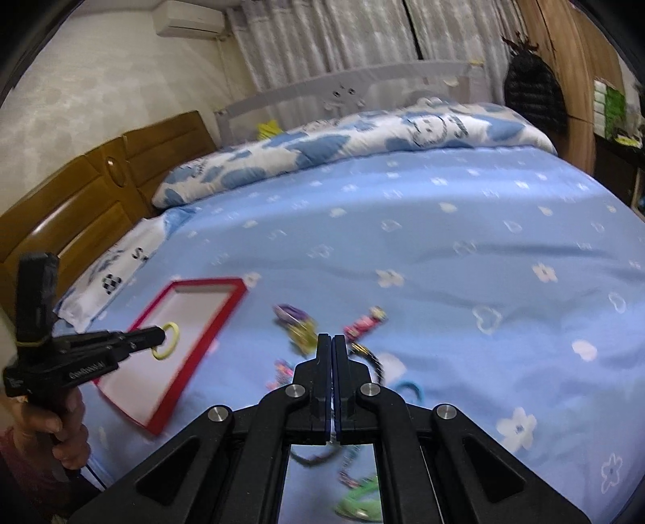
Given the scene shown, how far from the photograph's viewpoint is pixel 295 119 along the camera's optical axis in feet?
4.665

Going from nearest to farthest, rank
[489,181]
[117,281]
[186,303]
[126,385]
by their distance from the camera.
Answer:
[126,385], [186,303], [489,181], [117,281]

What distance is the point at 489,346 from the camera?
21.6 cm

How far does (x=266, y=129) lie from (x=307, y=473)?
1820 mm

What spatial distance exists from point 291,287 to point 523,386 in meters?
0.338

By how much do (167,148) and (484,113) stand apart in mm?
1771

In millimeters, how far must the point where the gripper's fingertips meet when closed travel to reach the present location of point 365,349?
142

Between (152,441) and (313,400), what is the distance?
284mm

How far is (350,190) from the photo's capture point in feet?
2.099

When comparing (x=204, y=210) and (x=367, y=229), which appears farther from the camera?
(x=204, y=210)

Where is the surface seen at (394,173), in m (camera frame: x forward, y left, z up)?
(0.688, -0.202, 0.313)

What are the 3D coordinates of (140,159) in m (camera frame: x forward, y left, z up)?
(0.969, 1.032, 0.647)

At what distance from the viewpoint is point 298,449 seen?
0.602 ft

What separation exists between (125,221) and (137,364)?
1.002 m

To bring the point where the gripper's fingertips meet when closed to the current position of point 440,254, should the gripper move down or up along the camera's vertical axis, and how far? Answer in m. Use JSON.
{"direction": "up", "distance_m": 0.070}

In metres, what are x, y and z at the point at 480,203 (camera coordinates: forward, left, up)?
(0.446, -0.331, 0.158)

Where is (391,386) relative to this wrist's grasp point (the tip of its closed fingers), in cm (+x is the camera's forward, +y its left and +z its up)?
(8.8, -6.0, -6.9)

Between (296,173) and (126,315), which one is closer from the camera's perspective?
(126,315)

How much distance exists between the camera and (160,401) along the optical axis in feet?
0.710

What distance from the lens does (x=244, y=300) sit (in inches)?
15.31

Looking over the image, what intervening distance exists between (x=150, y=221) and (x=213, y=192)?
0.325 meters

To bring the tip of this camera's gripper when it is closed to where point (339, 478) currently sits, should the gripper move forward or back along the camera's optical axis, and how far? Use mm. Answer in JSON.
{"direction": "forward", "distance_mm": 26}

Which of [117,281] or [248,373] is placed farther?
[117,281]

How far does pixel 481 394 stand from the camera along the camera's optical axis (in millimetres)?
174

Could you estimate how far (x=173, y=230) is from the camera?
81.2 centimetres

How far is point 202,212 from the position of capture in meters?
0.870

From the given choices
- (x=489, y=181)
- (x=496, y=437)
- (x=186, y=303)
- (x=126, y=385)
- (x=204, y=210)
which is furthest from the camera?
(x=204, y=210)
